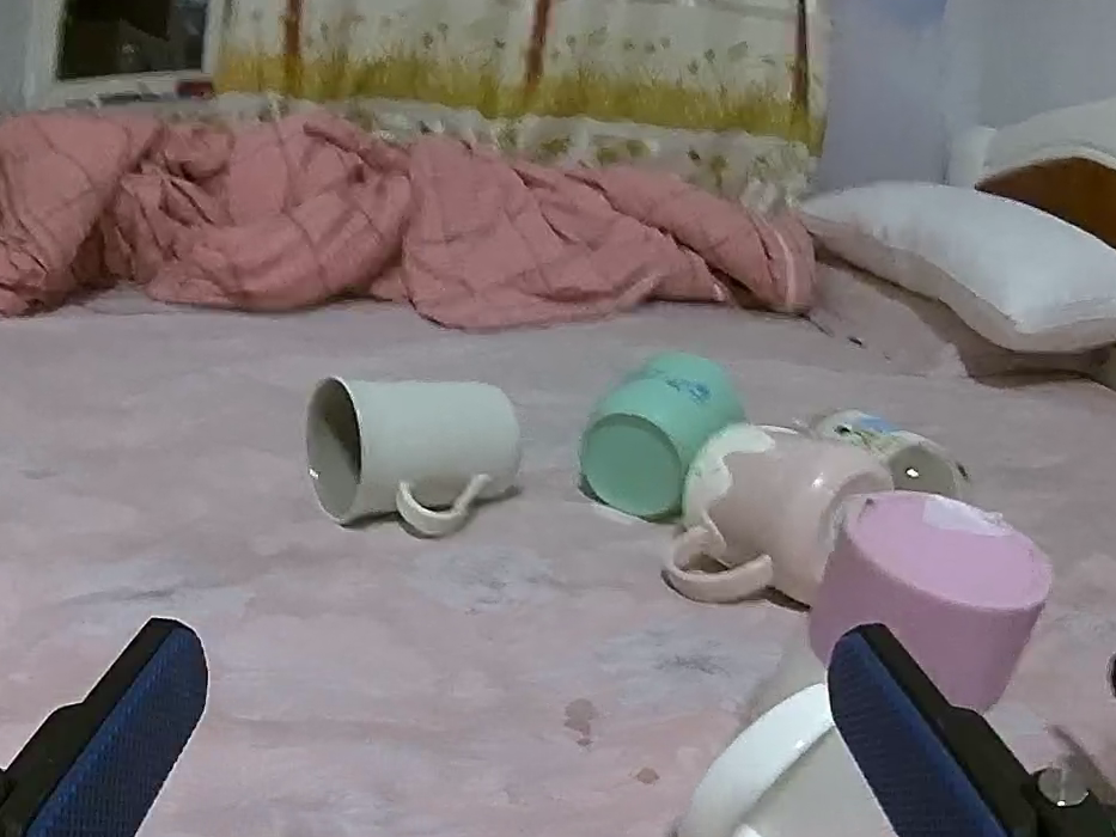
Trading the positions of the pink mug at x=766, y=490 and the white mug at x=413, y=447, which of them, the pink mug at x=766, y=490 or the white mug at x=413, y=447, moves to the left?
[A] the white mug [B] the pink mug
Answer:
[B]
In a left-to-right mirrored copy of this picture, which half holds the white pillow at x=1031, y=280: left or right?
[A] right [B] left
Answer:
[B]
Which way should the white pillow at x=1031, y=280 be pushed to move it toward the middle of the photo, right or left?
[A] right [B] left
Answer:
[B]
